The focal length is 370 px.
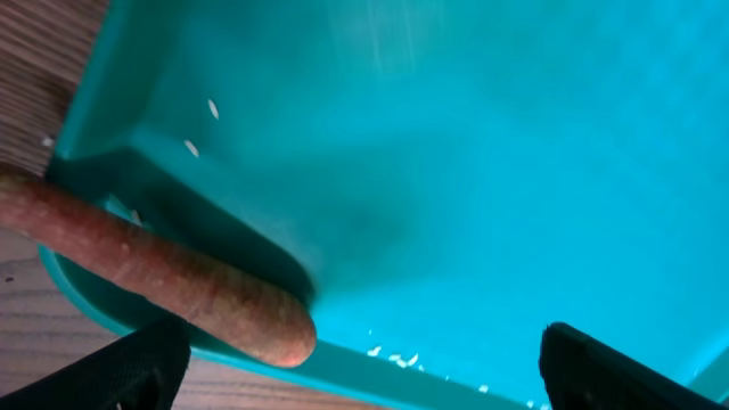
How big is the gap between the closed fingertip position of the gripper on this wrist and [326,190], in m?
0.066

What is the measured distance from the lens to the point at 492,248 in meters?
0.177

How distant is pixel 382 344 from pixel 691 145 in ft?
0.596

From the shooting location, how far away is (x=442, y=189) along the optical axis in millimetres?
158

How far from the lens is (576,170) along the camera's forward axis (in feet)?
0.558

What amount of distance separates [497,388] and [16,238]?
0.244m

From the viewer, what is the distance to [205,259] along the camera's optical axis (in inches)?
5.06

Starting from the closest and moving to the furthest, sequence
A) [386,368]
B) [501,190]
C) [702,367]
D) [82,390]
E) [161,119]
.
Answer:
[82,390] < [161,119] < [501,190] < [386,368] < [702,367]

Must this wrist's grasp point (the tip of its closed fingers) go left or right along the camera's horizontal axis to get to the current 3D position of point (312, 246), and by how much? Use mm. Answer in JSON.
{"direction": "left", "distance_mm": 21}

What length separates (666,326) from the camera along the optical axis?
236 millimetres

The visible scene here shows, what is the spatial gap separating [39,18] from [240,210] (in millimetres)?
82

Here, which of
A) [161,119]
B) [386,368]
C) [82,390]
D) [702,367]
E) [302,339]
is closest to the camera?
[82,390]

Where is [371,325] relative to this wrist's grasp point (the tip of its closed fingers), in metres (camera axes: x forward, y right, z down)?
(0.084, 0.004, 0.024)

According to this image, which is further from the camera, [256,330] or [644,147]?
[644,147]

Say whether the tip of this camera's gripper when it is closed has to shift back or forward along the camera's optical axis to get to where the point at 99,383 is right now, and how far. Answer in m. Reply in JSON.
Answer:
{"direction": "back", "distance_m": 0.030}

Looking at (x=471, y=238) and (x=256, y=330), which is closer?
(x=256, y=330)

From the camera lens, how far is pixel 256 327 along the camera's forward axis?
0.432ft

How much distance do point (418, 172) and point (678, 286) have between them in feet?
0.631

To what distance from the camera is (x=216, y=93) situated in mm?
124

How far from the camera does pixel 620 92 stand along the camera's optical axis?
15.9 centimetres

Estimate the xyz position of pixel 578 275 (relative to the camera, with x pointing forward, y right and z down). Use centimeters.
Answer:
(19.8, 11.5, 3.7)

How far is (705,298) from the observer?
0.234 metres

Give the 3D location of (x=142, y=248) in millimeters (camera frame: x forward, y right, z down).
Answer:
(113, -68, 13)

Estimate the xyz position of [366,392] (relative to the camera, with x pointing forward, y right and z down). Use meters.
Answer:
(0.179, 0.000, 0.090)

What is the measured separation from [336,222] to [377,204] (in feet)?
0.061

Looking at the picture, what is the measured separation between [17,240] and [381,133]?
0.450 ft

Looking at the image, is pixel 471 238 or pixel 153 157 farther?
pixel 471 238
